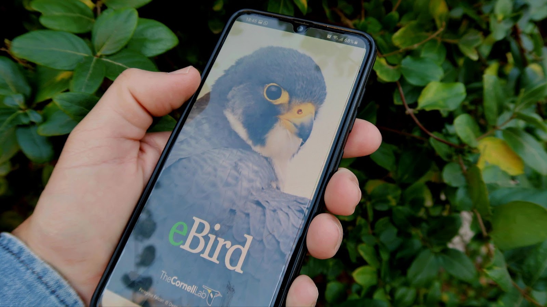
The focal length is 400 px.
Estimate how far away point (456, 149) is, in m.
0.214
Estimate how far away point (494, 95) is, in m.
0.205
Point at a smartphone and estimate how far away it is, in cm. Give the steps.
Pixel: (242, 170)
Edge pixels: (161, 305), (330, 25)
Span in pixels = sqrt((330 - 161)**2 + (305 - 25)**2) = 327 px
True span ~ 15.0 cm
Depth = focal length * true span / span in pixels = 400 * 15.0 / 327 = 18.3 cm
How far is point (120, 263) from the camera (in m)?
0.175
